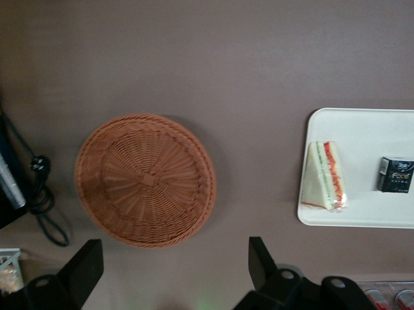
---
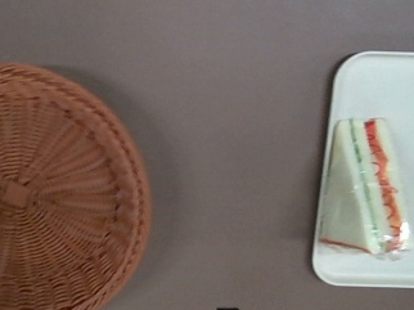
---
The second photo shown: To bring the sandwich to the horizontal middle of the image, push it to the left.
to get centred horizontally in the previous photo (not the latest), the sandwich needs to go left.
